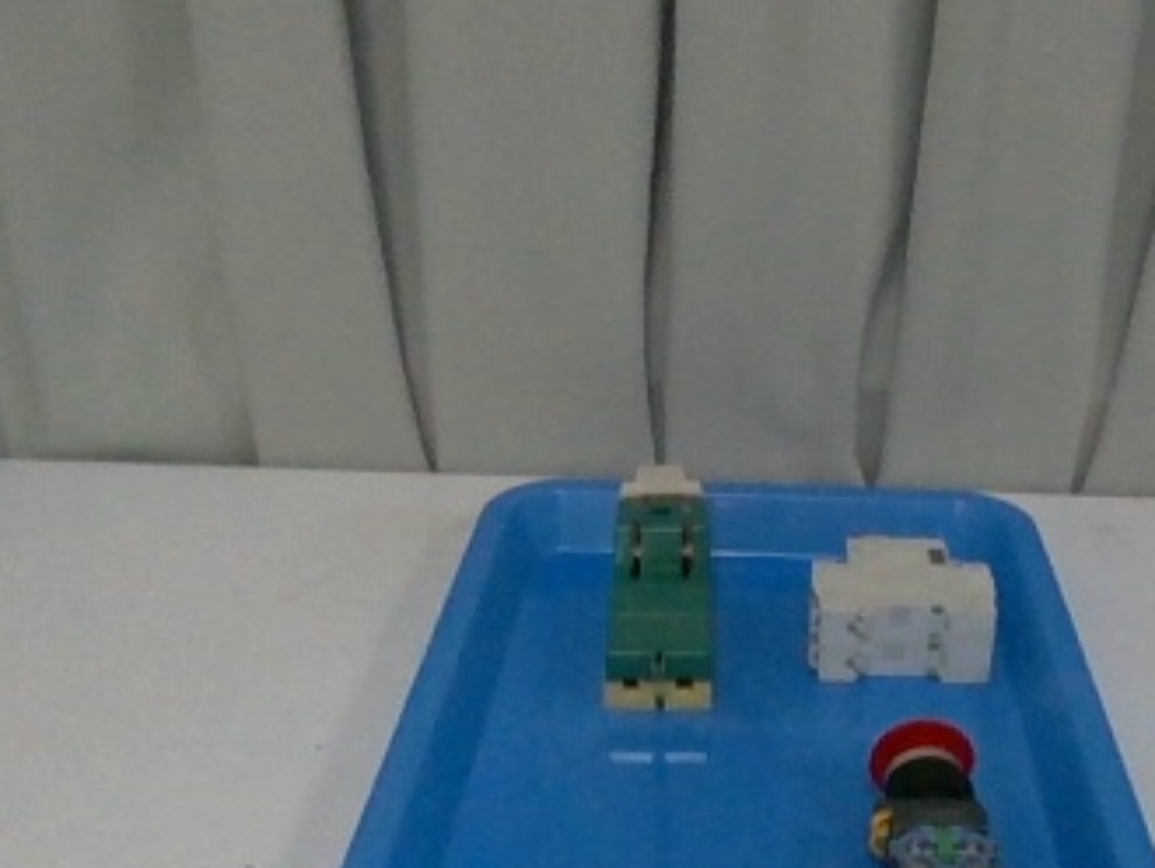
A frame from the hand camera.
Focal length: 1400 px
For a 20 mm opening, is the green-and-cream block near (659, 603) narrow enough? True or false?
False.
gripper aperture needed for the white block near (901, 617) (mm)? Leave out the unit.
76
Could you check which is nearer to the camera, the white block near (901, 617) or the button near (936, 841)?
button
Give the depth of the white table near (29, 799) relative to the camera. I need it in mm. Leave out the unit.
520
